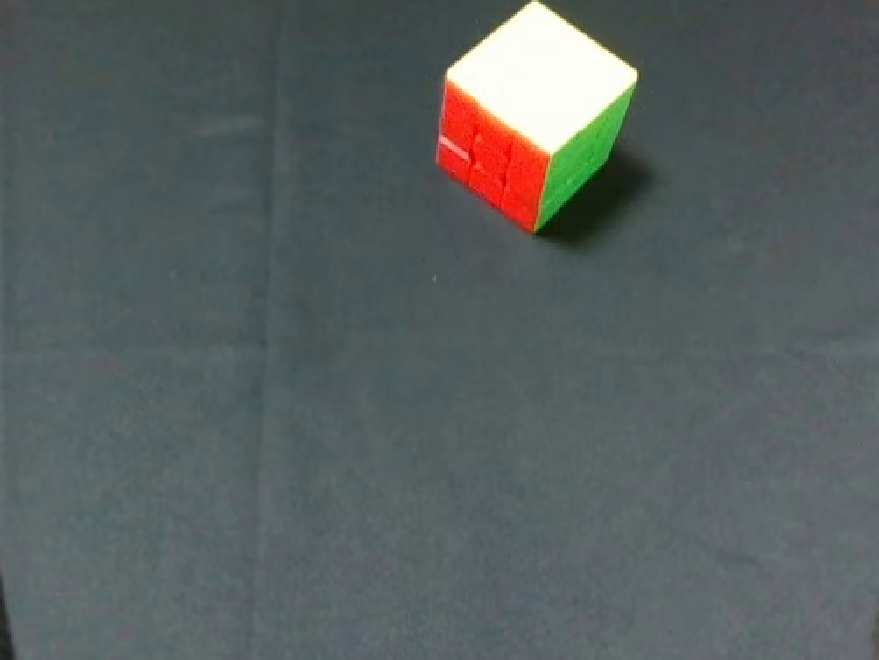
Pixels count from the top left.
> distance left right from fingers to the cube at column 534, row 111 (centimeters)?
Right by 4.0 centimeters.
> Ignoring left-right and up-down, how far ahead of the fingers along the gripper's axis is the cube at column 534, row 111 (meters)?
0.238 meters.
